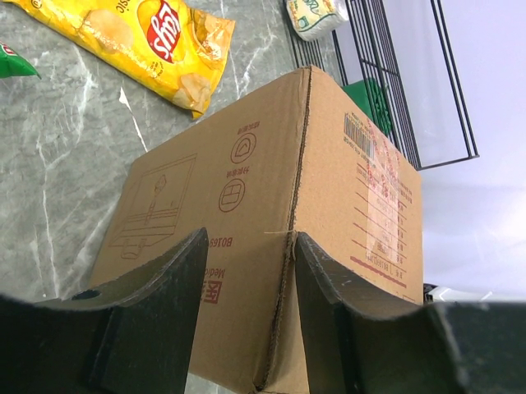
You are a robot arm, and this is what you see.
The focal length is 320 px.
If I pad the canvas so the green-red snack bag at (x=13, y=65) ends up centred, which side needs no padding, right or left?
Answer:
right
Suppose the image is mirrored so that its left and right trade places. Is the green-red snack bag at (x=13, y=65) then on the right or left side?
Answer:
right
